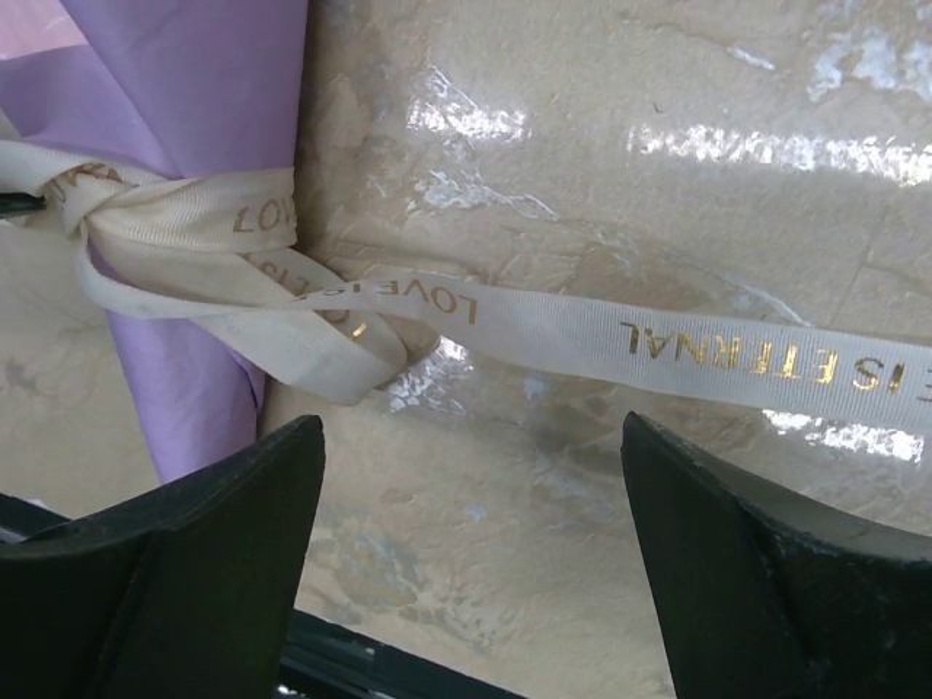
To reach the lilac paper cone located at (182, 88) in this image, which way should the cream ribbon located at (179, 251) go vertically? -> up
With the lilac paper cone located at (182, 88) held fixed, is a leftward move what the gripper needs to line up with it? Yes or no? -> yes
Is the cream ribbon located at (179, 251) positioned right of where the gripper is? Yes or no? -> no
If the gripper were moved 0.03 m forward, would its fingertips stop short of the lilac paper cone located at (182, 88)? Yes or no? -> yes
